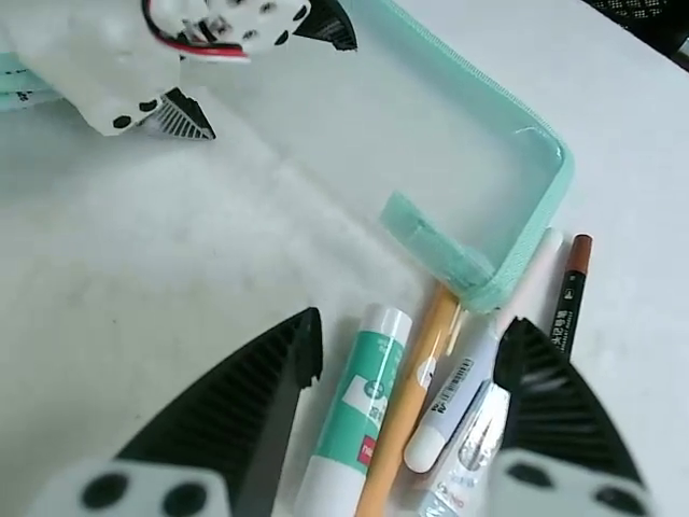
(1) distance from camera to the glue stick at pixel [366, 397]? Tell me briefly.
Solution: Maybe 0.172 m.
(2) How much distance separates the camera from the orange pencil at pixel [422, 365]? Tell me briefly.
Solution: 0.194 m from the camera.
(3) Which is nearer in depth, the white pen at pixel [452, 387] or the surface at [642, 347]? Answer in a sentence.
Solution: That would be the white pen at pixel [452, 387].
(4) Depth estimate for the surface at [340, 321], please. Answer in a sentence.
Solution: The surface at [340, 321] sits about 0.200 m away.
